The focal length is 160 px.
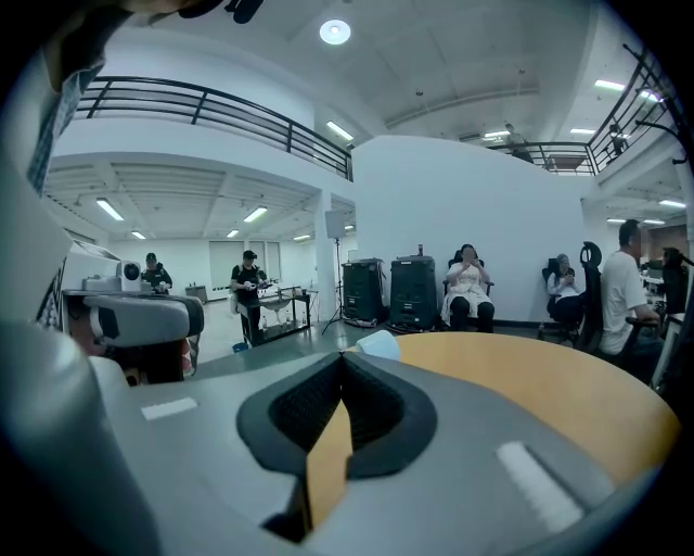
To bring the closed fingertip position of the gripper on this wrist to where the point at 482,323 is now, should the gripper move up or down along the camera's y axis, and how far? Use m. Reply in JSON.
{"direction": "down", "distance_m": 0.459}

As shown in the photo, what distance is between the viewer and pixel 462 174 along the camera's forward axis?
6.226 feet

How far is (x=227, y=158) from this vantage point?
1474mm

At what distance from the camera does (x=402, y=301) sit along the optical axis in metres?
1.970

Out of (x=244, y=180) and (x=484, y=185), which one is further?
(x=244, y=180)

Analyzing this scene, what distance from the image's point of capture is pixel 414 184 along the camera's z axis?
2.373 m

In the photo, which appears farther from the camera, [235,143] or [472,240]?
[472,240]

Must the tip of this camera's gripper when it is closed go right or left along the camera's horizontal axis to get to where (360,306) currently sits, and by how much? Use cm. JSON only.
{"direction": "right", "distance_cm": 21.6}

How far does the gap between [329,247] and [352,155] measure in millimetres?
2175

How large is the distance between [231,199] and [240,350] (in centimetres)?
287.8

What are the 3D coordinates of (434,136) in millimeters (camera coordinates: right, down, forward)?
(3266, -5100, 4594)

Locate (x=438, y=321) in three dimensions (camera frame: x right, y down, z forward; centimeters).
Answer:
(121.2, 63.2, 194.5)

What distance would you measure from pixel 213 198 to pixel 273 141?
1691mm

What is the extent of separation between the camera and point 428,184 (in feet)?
7.323

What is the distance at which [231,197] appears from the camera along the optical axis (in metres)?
2.718

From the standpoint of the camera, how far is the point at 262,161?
180.9cm

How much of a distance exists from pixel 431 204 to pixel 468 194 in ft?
1.903

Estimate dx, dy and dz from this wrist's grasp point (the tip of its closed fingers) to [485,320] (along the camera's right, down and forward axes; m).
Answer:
(1.430, 0.429, 1.247)

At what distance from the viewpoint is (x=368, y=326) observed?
2.251 meters

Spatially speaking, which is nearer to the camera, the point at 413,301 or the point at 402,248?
the point at 413,301

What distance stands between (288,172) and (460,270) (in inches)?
106.64

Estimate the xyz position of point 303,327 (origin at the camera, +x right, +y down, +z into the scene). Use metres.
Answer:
(-0.650, 0.808, 2.369)

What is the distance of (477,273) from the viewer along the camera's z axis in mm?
1682

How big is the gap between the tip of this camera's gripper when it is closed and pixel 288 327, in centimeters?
247.5

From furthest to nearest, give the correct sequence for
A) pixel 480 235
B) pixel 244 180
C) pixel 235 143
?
pixel 244 180 → pixel 480 235 → pixel 235 143

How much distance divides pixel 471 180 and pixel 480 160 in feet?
1.222

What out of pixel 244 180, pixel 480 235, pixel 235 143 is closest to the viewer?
pixel 235 143
